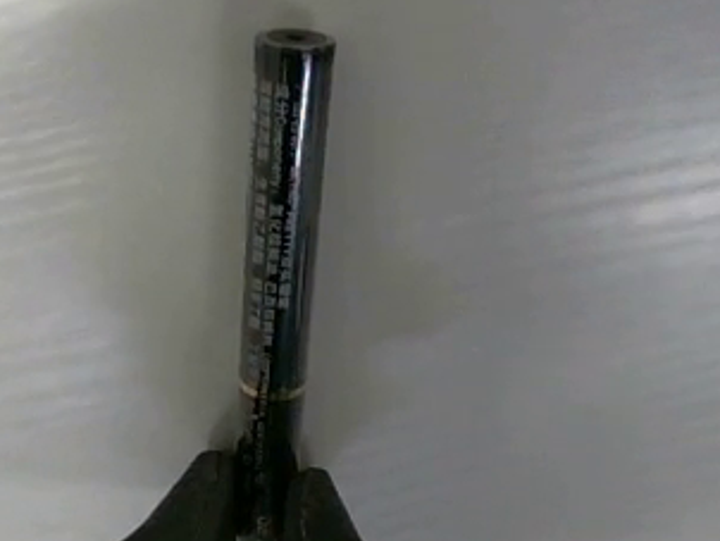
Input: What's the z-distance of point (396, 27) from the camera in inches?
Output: 5
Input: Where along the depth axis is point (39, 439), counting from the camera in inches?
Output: 6
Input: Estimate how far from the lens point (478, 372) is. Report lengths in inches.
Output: 6
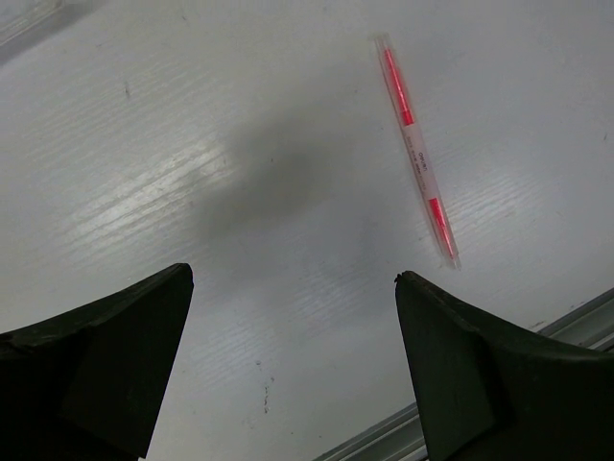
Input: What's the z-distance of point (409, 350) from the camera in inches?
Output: 5
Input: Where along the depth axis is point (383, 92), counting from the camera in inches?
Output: 9
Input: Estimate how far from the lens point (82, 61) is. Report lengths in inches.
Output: 8
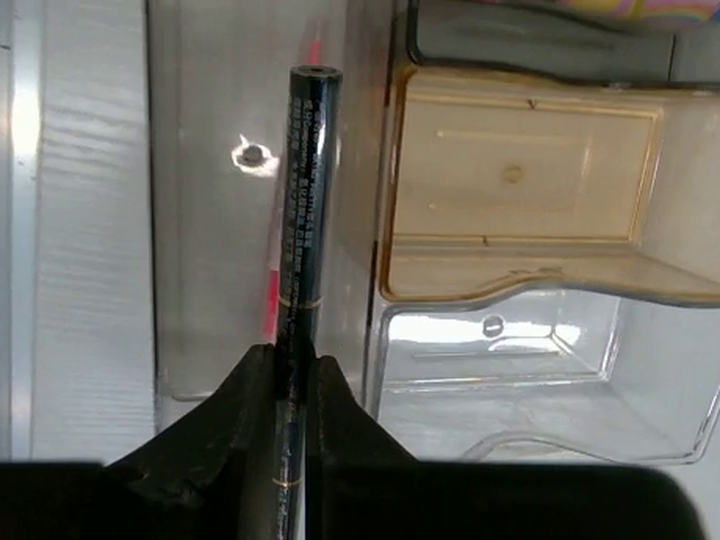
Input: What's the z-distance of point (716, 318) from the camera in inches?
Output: 11
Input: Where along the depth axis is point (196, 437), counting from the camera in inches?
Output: 3
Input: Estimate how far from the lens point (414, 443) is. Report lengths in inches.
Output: 12
